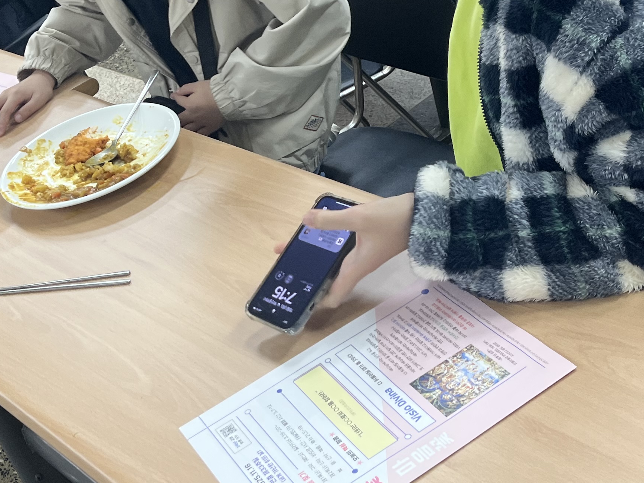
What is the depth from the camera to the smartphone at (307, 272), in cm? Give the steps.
Opposite edges: (351, 202), (270, 325)
Physical span across the view ≈ 14.7 cm
Span in pixels = √((351 - 270)² + (325 - 202)²) = 147 px
Focal length ≈ 1120 px
Depth = focal length · physical span / span in pixels = 1120 · 14.7 / 147 = 112.0 cm
